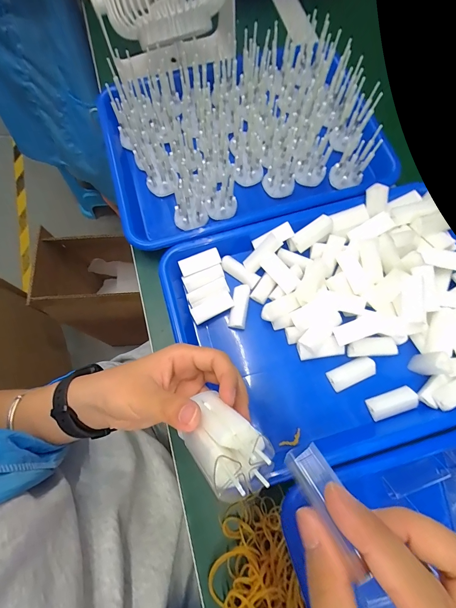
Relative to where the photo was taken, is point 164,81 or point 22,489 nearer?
point 22,489

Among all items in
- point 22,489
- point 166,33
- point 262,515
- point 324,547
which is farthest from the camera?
point 166,33

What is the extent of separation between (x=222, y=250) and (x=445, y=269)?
239 millimetres

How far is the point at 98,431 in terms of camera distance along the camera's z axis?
10.55 inches

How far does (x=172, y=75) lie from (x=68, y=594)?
0.523 m

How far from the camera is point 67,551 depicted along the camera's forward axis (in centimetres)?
22.2

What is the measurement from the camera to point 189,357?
236 mm

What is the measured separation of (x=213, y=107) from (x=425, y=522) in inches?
17.54

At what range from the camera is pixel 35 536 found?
0.670 ft

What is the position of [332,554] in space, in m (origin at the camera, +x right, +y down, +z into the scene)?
(0.046, 0.109, 0.131)

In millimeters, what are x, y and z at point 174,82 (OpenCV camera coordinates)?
(-69, -284, 384)

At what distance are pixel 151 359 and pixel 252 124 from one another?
0.300 m

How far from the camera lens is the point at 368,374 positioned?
0.299 m

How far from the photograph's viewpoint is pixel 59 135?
0.797 metres

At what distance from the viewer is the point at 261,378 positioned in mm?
326

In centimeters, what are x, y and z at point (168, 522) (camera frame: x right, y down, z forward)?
(-6.5, 24.0, 33.0)

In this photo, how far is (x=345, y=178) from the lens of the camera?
14.06 inches

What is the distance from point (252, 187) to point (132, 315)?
0.461 meters

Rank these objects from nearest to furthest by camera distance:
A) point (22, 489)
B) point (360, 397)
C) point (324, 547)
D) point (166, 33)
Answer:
point (324, 547), point (22, 489), point (360, 397), point (166, 33)

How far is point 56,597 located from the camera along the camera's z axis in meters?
0.197

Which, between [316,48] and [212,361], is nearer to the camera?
[212,361]

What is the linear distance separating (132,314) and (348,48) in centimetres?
60.7

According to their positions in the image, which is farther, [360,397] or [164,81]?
[164,81]
